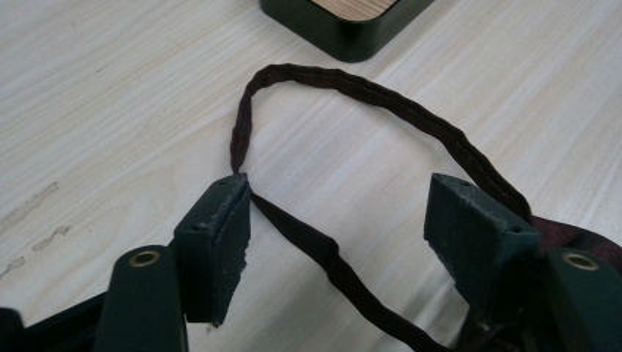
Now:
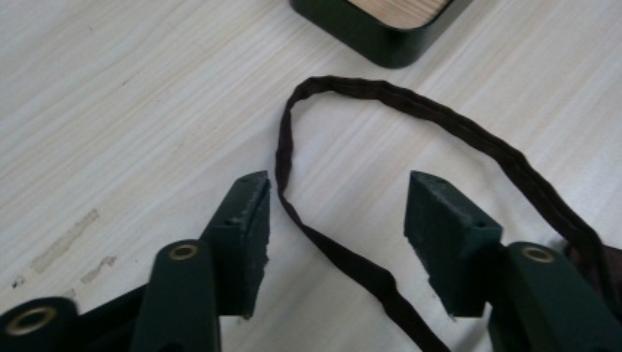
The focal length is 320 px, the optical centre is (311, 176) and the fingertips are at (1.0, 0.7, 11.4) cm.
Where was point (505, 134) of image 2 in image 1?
[453, 120]
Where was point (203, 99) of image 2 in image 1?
[171, 85]
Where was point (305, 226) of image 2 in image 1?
[259, 199]
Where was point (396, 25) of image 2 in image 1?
[350, 18]
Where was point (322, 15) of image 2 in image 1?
[288, 16]
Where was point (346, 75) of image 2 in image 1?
[304, 64]
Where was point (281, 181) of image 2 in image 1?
[238, 157]
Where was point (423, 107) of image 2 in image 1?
[374, 94]
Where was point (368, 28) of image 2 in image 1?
[327, 24]
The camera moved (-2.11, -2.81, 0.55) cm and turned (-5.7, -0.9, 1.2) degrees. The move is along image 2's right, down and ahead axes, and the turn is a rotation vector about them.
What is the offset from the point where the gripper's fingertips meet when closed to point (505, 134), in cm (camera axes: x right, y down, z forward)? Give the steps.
In image 1: (453, 120)
Lens distortion: small
Corrected for the turn = (453, 120) rotated by (5.7, 0.9, -1.2) degrees = (461, 83)
Disparity in y = 83 - 134 = -51 px
Pixels from centre = 83 - 176 = -93 px
Depth = (focal length * move down - pixels from centre * move ahead) / disparity = (320 * (-2.81) - (-93) * 0.55) / (-51) = (-899.2 - (-51.15)) / (-51) = -848.05 / (-51) = 16.6 cm
Right of the camera = (x - centre x) * depth / focal length = (505 - 311) * 16.6 / 320 = 10.1 cm
Down from the camera = (y - centre y) * depth / focal length = (134 - 176) * 16.6 / 320 = -2.2 cm
Offset = (right, down, depth) - fingertips = (10.1, -2.2, 16.6) - (1.0, 0.7, 11.4) = (9.1, -2.9, 5.2) cm
Between the fingers? no
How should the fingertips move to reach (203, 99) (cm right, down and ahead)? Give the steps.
In image 1: (171, 85)
Lens distortion: small
Corrected for the turn = (171, 85) rotated by (5.7, 0.9, -1.2) degrees = (170, 53)
Disparity in y = 53 - 99 = -46 px
Pixels from centre = 53 - 176 = -123 px
Depth = (focal length * move down - pixels from centre * move ahead) / disparity = (320 * (-2.81) - (-123) * 0.55) / (-46) = (-899.2 - (-67.65)) / (-46) = -831.55 / (-46) = 18.1 cm
Right of the camera = (x - centre x) * depth / focal length = (203 - 311) * 18.1 / 320 = -6.1 cm
Down from the camera = (y - centre y) * depth / focal length = (99 - 176) * 18.1 / 320 = -4.4 cm
Offset = (right, down, depth) - fingertips = (-6.1, -4.4, 18.1) - (1.0, 0.7, 11.4) = (-7.1, -5.1, 6.7) cm
Between the fingers? no
